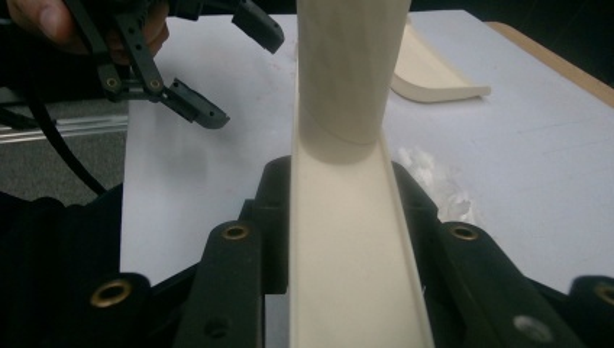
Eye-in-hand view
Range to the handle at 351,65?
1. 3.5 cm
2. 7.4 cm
2
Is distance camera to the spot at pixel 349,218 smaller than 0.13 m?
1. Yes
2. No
1
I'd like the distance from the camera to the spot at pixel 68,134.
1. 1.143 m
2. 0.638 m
1
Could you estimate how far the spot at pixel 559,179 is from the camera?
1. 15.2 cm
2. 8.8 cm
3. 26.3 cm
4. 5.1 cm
3
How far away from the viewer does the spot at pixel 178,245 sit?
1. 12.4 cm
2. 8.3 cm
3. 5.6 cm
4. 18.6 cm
4
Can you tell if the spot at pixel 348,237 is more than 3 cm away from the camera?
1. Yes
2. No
1
